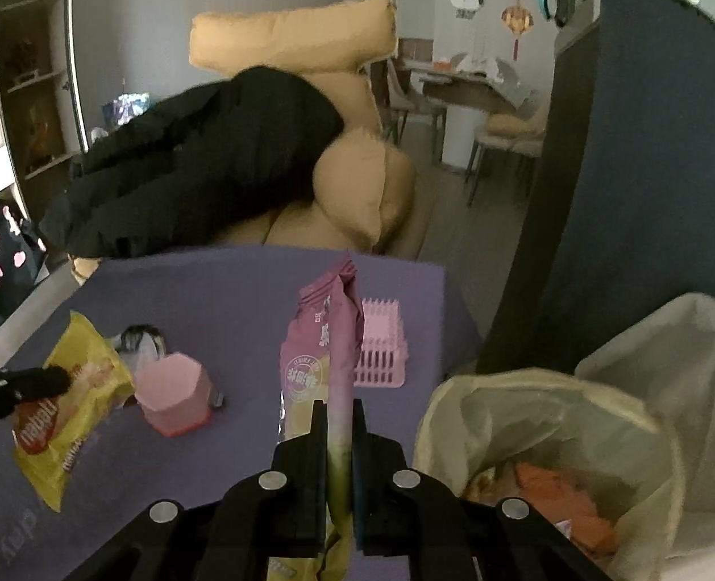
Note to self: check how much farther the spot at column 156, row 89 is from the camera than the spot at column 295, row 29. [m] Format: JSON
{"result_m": 0.963}
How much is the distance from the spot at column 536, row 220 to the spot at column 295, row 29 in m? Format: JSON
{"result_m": 0.823}
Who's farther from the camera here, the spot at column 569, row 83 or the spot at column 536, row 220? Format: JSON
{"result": "spot at column 536, row 220"}
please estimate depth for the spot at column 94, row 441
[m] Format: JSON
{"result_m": 0.224}
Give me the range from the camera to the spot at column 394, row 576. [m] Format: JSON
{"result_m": 0.159}
